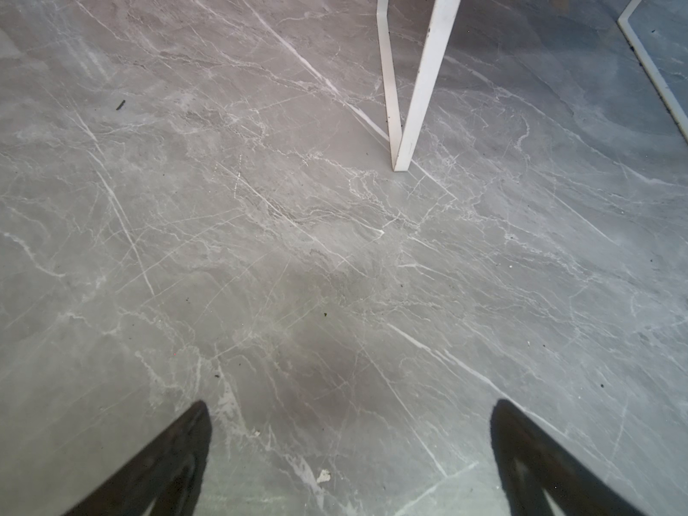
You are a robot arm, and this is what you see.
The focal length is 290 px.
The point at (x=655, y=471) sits 170 millimeters from the camera.
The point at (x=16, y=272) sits 212 millimeters from the camera.
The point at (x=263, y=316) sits 202 millimeters from the camera.
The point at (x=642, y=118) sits 272 millimeters from the camera.
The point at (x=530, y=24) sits 322 millimeters from the camera.
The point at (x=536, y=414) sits 181 millimeters from the camera.
